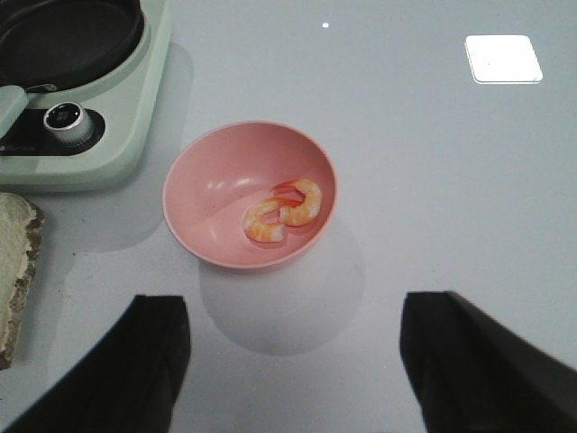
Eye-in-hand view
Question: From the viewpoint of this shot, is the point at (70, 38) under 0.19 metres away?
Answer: No

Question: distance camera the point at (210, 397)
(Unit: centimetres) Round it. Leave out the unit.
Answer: 32

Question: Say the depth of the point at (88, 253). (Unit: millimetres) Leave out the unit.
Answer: 380

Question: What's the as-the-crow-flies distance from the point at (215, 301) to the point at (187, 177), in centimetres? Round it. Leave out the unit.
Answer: 10

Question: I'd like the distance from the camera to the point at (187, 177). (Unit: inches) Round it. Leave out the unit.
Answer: 14

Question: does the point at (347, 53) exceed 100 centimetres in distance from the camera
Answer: No

